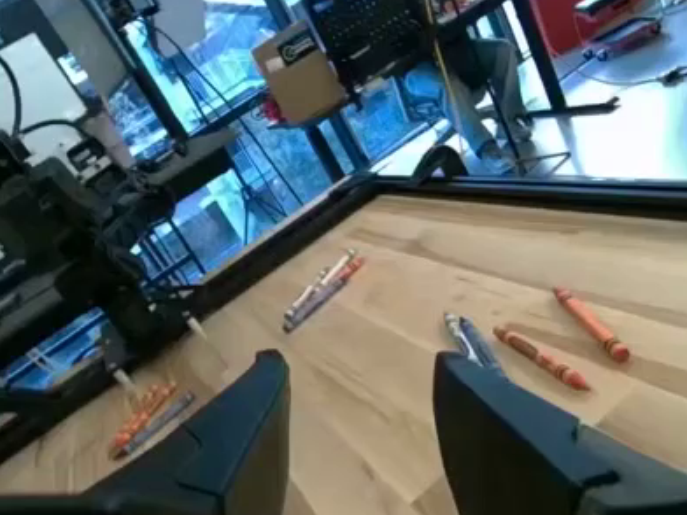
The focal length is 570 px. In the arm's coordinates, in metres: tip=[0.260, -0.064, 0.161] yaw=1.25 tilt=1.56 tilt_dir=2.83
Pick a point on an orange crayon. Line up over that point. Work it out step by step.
Orange crayon: at (617, 351)
Spot straight below the gripper: below the image
Offset right in the image ≈ 0.091 m
Offset up in the image ≈ 0.186 m
Image right, in the arm's axes = (cos(yaw), sin(yaw)) = (cos(1.25), sin(1.25)) = (0.315, 0.949)
Image up, in the arm's axes = (-sin(yaw), cos(yaw)) = (-0.949, 0.315)
Move = offset right × image right + offset up × image up = 0.091 × (0.315, 0.949) + 0.186 × (-0.949, 0.315) = (-0.148, 0.145) m
Target = tip + move = (0.260, -0.064) + (-0.148, 0.145) = (0.112, 0.081) m
Distance to move = √((-0.148)² + 0.145²) = 0.207 m
Lined up before the move (within 0.02 m)? 0.207 ≥ 0.02, so no
